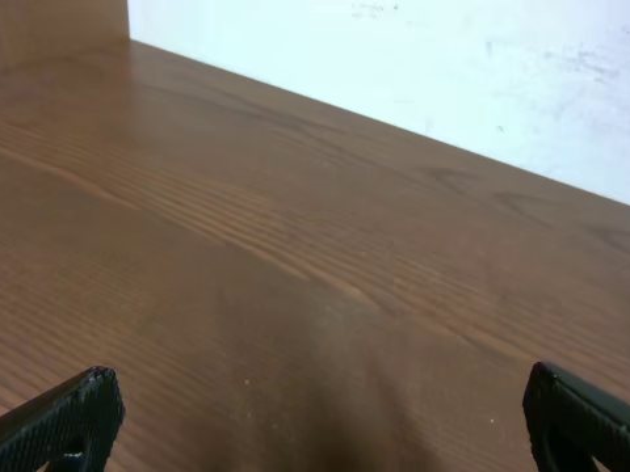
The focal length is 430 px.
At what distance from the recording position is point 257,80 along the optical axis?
65.6 centimetres

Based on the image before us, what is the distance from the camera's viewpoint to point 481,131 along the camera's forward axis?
0.575 metres

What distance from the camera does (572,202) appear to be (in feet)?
1.735

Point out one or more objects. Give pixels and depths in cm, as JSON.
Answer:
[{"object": "white wall", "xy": [482, 79], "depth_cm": 54.0}]

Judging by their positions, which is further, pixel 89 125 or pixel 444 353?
pixel 89 125

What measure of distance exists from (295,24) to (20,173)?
396 millimetres

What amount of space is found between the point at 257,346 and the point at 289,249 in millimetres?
104

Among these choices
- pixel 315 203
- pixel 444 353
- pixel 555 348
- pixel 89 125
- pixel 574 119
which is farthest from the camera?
pixel 574 119

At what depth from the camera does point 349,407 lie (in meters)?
0.265

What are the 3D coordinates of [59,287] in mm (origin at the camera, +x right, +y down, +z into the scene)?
(-179, 36, 296)

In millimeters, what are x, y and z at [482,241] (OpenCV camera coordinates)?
(168, 6, 429)

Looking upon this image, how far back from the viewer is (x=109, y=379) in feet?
0.303

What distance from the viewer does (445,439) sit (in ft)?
0.851

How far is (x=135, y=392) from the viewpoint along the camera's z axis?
0.813ft

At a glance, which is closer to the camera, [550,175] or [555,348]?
[555,348]

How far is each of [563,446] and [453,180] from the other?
1.529ft

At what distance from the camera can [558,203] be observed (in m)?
0.519

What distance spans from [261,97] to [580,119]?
0.416 metres
